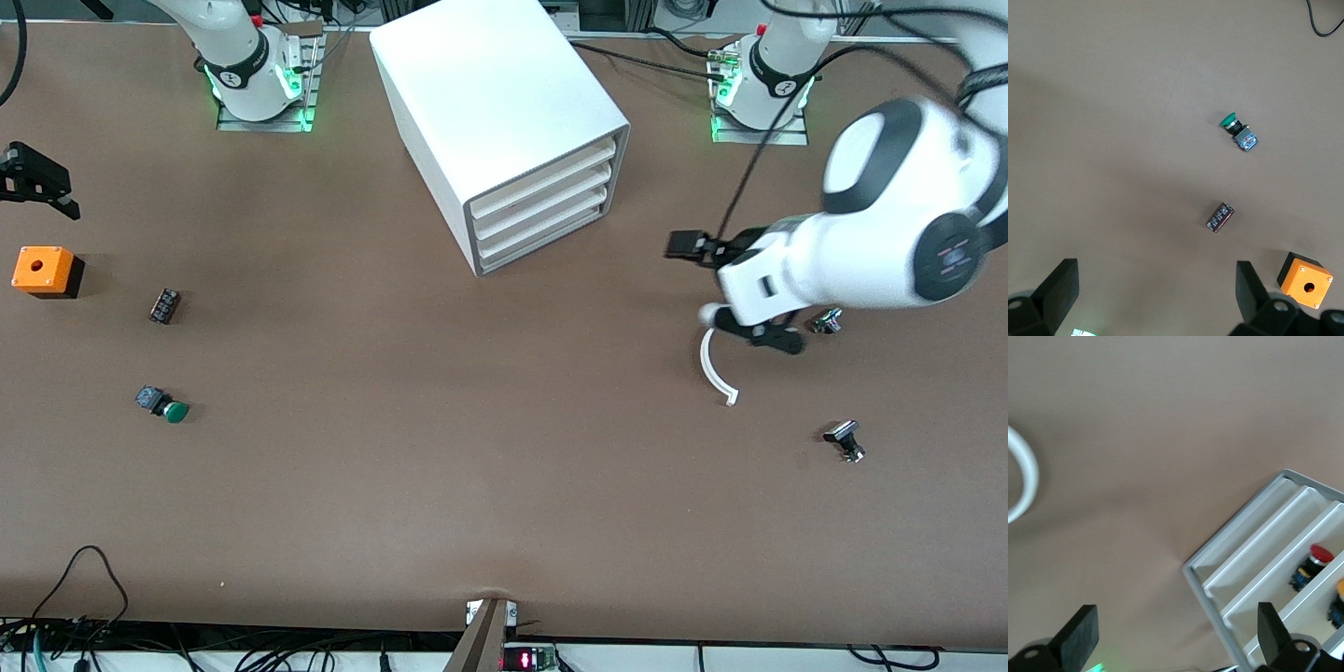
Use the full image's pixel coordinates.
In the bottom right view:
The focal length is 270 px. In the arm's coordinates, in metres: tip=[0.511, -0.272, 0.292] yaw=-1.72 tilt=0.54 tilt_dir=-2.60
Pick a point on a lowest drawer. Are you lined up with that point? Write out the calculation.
Lowest drawer: pixel (1249, 525)
Going straight down, the gripper lands at: (1117, 462)
Gap right in the picture ≈ 0.221 m
Gap up in the picture ≈ -0.147 m
Picture right, in the arm's axes = (cos(yaw), sin(yaw)) = (cos(-1.72), sin(-1.72)) = (-0.149, -0.989)
Picture up, in the arm's axes = (-sin(yaw), cos(yaw)) = (0.989, -0.149)
Move = gap right × picture right + gap up × picture up = 0.221 × (-0.149, -0.989) + (-0.147) × (0.989, -0.149) = (-0.178, -0.197) m
Goal = tip + move = (0.511, -0.272) + (-0.178, -0.197) = (0.333, -0.469) m
Distance to move = √((-0.178)² + (-0.197)²) = 0.266 m
Lined up (within 0.02 m)? 0.266 ≥ 0.02, so no
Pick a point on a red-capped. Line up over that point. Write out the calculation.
Red-capped: pixel (1318, 556)
Going straight down, the gripper lands at: (1117, 462)
Gap right in the picture ≈ 0.256 m
Gap up in the picture ≈ -0.132 m
Picture right, in the arm's axes = (cos(yaw), sin(yaw)) = (cos(-1.72), sin(-1.72)) = (-0.149, -0.989)
Picture up, in the arm's axes = (-sin(yaw), cos(yaw)) = (0.989, -0.149)
Move = gap right × picture right + gap up × picture up = 0.256 × (-0.149, -0.989) + (-0.132) × (0.989, -0.149) = (-0.169, -0.234) m
Goal = tip + move = (0.511, -0.272) + (-0.169, -0.234) = (0.342, -0.506) m
Distance to move = √((-0.169)² + (-0.234)²) = 0.289 m
Already lined up (within 0.02 m)? 0.289 ≥ 0.02, so no
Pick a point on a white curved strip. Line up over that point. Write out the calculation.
White curved strip: pixel (1030, 479)
Going straight down, the gripper lands at: (1117, 462)
Gap right in the picture ≈ -0.116 m
Gap up in the picture ≈ -0.001 m
Picture right, in the arm's axes = (cos(yaw), sin(yaw)) = (cos(-1.72), sin(-1.72)) = (-0.149, -0.989)
Picture up, in the arm's axes = (-sin(yaw), cos(yaw)) = (0.989, -0.149)
Move = gap right × picture right + gap up × picture up = -0.116 × (-0.149, -0.989) + (-0.001) × (0.989, -0.149) = (0.016, 0.115) m
Goal = tip + move = (0.511, -0.272) + (0.016, 0.115) = (0.527, -0.157) m
Distance to move = √(0.016² + 0.115²) = 0.116 m
Already lined up (within 0.02 m)? 0.116 ≥ 0.02, so no
